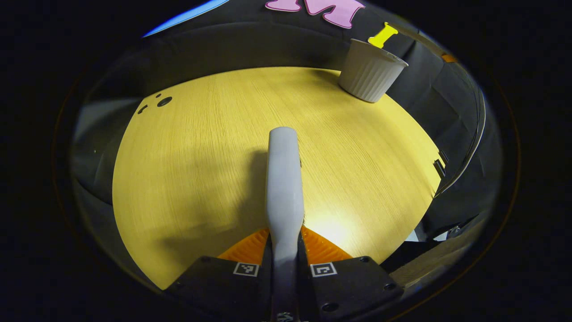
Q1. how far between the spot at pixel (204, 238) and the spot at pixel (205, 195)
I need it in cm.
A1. 7.7 cm

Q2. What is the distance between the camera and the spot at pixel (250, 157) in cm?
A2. 23.5 cm

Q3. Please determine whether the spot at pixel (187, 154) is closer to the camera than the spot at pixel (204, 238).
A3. no

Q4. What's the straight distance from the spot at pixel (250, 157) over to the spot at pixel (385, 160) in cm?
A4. 30.4 cm

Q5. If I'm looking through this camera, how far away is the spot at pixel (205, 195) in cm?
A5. 19.1 cm

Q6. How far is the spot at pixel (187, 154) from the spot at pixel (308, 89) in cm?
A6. 37.5 cm

